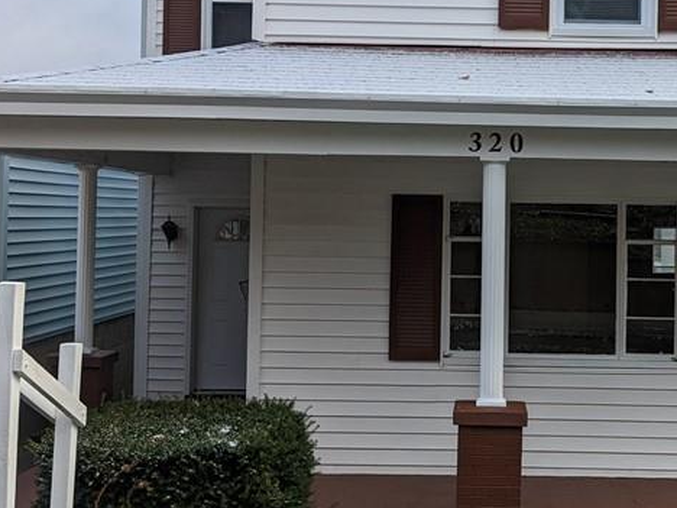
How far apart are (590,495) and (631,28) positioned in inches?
151

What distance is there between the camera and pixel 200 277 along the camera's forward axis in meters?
11.6

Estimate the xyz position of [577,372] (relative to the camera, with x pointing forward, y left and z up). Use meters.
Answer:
(8.25, -1.96, -0.98)

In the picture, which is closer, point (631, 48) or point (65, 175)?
point (631, 48)

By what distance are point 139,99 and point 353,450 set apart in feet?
11.4

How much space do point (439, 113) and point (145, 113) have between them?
188 centimetres

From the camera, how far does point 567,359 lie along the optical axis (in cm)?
828

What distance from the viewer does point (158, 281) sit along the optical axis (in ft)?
37.7

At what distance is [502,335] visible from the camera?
6.67 m

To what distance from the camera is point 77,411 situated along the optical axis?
232 inches

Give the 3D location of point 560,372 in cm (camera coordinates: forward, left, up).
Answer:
(828, -182, -98)

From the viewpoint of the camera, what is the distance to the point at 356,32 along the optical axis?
859 centimetres

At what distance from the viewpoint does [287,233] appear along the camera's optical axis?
8598mm

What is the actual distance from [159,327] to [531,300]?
4.71 meters

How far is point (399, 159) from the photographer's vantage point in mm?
8417

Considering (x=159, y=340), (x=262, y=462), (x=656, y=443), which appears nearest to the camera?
(x=262, y=462)

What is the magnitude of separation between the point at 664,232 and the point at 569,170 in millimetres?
946

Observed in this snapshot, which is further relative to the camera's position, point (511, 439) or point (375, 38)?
point (375, 38)

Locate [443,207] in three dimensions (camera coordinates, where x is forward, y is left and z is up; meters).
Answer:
(8.37, -0.87, 0.38)

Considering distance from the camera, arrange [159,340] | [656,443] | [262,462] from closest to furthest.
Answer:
[262,462] → [656,443] → [159,340]

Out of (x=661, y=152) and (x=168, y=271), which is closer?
(x=661, y=152)

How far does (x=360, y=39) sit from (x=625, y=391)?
367 centimetres

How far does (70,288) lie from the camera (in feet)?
44.6
